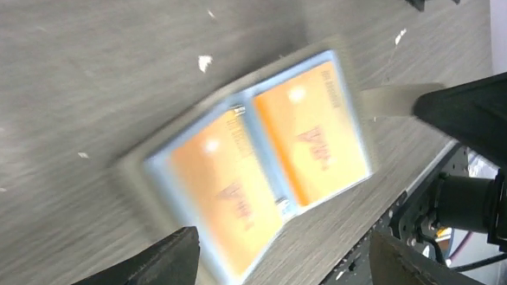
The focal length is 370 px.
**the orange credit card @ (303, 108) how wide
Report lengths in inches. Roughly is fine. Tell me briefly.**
roughly 2 inches

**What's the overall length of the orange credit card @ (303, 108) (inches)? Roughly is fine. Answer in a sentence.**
It's 3 inches long.

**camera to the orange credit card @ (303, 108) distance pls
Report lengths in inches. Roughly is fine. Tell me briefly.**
9 inches from the camera.

